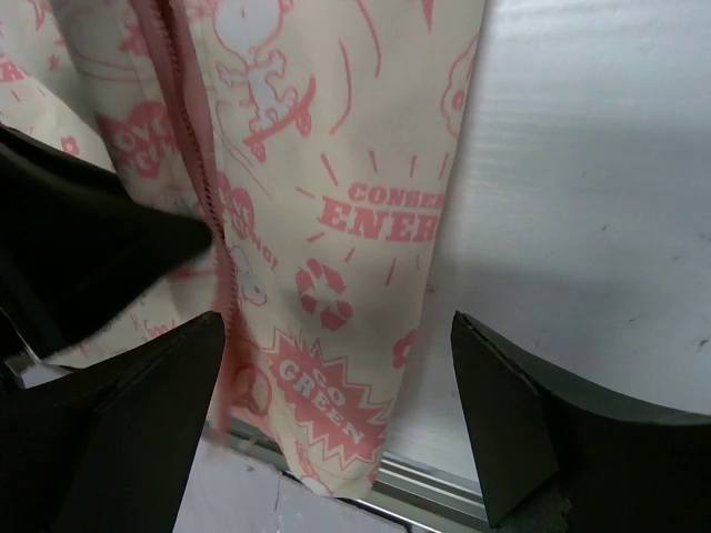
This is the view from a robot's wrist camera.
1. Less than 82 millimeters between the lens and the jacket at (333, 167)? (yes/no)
no
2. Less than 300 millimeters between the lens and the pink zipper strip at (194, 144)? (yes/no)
yes
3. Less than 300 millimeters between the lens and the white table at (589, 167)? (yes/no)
yes
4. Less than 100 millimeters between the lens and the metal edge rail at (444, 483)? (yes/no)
no
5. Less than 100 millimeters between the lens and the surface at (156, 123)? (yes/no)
no
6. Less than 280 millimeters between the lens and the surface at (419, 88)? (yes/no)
yes
